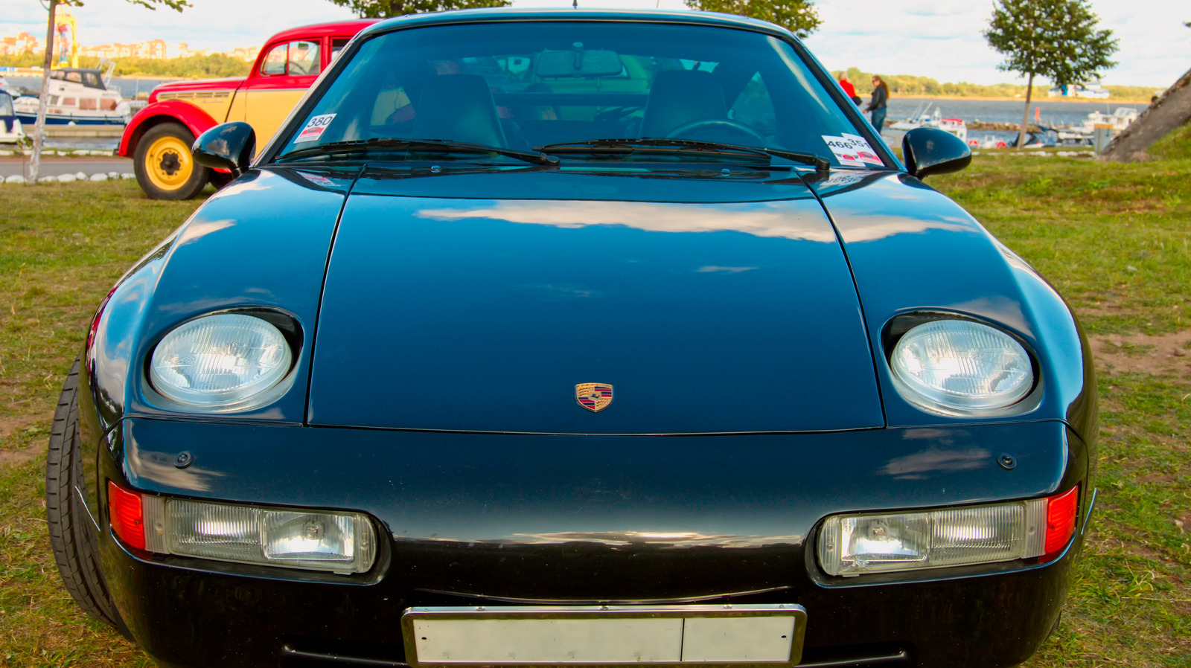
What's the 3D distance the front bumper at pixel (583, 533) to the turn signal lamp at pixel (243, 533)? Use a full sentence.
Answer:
The distance separating the front bumper at pixel (583, 533) and the turn signal lamp at pixel (243, 533) is roughly 1.6 ft.
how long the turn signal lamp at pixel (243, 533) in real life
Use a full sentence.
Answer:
End to end, the turn signal lamp at pixel (243, 533) spans about 1.2 ft.
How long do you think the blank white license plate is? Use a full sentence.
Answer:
The longest side of the blank white license plate is approximately 1.8 ft.
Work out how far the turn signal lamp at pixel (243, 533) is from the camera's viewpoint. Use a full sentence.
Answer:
Along the camera's viewing axis, the turn signal lamp at pixel (243, 533) is 6.0 ft out.
